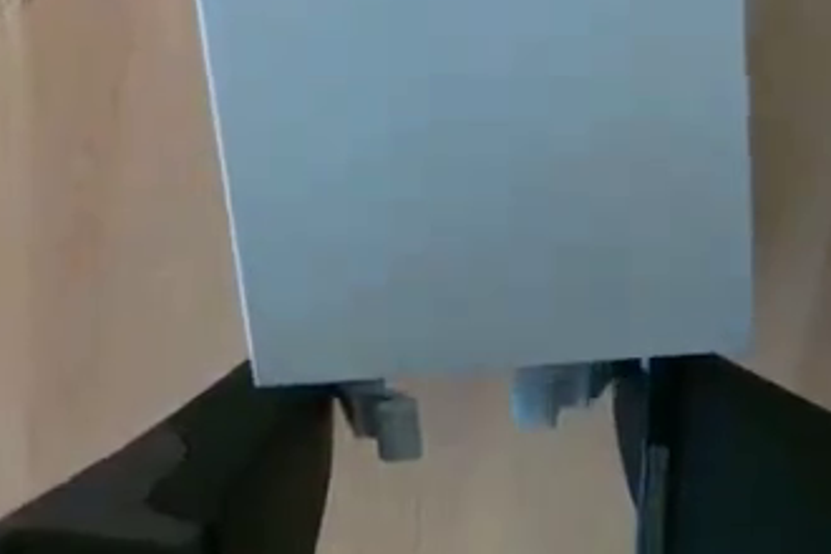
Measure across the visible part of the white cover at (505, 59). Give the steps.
Real size ≈ 4.6 cm
Endpoints: (212, 69), (740, 52)
Size in pixels = √((740 − 212)² + (69 − 52)²) = 528 px
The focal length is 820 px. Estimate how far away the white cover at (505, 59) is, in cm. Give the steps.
Depth = focal length × real size / size in pixels = 820 × 4.6 / 528 = 7.1 cm
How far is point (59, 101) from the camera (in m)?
0.139
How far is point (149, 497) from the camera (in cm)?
6.1
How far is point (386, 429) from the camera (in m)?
0.089
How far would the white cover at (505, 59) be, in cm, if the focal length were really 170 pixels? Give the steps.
Depth = focal length × real size / size in pixels = 170 × 4.6 / 528 = 1.5 cm
